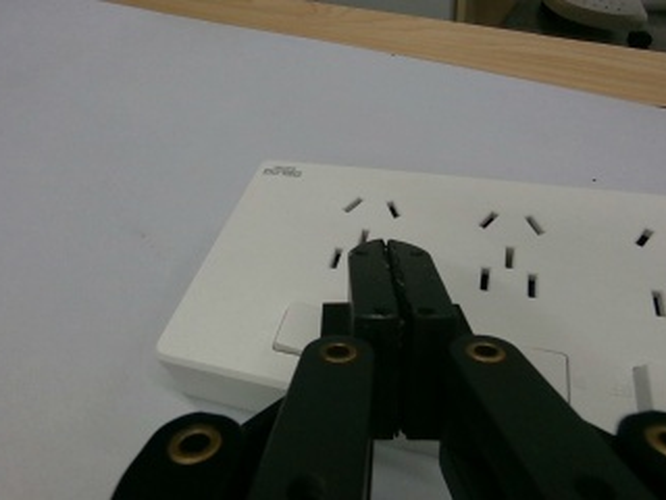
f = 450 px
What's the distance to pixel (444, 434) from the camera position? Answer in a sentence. Seen from the camera, pixel (444, 434) lies at a depth of 7.4 centimeters.
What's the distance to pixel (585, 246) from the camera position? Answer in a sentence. Seen from the camera, pixel (585, 246) lies at a depth of 12.8 centimeters.
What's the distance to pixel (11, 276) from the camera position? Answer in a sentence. Seen from the camera, pixel (11, 276) lies at a depth of 18.8 centimeters.
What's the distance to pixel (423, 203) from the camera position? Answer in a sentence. Seen from the camera, pixel (423, 203) lies at a depth of 14.9 centimeters.
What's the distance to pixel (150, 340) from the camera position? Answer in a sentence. Seen from the camera, pixel (150, 340) lies at a depth of 15.7 centimeters.
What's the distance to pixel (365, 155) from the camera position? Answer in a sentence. Seen from the camera, pixel (365, 155) lies at a depth of 20.8 centimeters.
